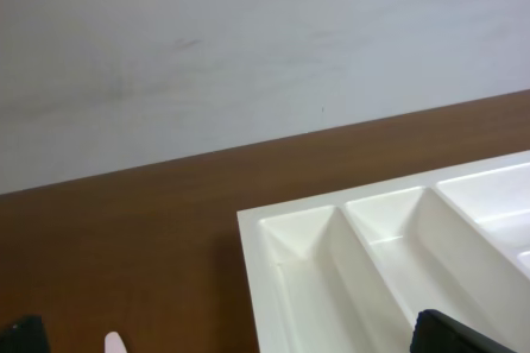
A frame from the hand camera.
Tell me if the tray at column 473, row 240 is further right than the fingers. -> yes
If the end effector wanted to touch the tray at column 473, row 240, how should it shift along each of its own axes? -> 17.8 centimetres to the right; 8.2 centimetres down; 17.0 centimetres forward
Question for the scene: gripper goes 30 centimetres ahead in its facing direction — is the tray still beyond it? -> no
